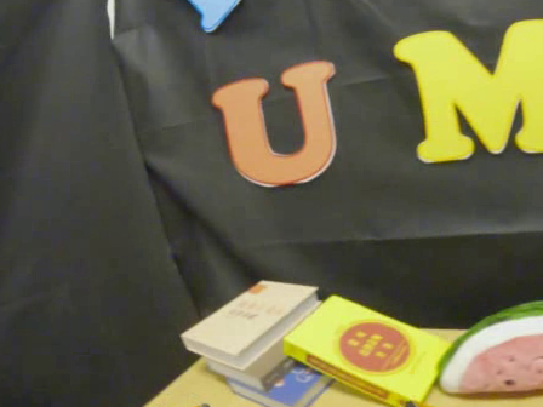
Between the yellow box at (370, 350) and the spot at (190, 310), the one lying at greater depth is the spot at (190, 310).
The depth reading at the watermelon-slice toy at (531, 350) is 43.1cm.
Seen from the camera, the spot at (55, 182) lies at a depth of 88.3cm.
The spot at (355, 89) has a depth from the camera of 81.1cm.
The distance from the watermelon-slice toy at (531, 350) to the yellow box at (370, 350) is 26.3cm.
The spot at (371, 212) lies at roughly 84.6cm from the camera.
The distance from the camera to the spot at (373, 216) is 84.4cm.
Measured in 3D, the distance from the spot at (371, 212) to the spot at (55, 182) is 77.8cm.
